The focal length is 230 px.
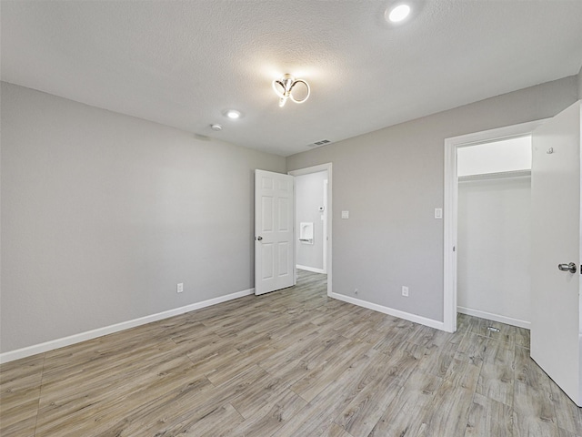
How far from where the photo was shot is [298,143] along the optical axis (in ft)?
12.8

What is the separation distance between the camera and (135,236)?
2877 millimetres

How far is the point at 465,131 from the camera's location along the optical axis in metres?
2.61

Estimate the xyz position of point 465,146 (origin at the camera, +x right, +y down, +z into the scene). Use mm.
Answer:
(1989, -826, 2682)

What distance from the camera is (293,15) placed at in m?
1.46

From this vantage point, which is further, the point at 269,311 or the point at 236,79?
the point at 269,311

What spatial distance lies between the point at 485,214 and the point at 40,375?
4.91 m

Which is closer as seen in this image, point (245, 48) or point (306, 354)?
point (245, 48)

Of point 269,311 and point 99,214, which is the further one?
point 269,311

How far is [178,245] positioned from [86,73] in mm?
2044

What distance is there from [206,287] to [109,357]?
1416 mm

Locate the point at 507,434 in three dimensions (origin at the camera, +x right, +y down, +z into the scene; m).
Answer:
(1.30, 1.30, 1.41)

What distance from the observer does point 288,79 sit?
2.07 metres

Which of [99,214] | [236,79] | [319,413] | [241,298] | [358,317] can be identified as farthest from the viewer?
[241,298]

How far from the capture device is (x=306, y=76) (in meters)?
2.08

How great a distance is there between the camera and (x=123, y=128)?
2.79m

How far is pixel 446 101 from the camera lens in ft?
8.28

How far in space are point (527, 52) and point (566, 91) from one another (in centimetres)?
75

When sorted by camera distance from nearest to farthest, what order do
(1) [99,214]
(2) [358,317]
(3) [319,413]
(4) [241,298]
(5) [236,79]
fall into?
(3) [319,413] < (5) [236,79] < (1) [99,214] < (2) [358,317] < (4) [241,298]

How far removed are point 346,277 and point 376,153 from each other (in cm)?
192

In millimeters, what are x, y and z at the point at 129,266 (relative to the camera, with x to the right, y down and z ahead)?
(-1939, 573, 2820)

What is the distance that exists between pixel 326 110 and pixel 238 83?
1.06 m

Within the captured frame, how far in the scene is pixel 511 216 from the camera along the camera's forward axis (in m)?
2.84
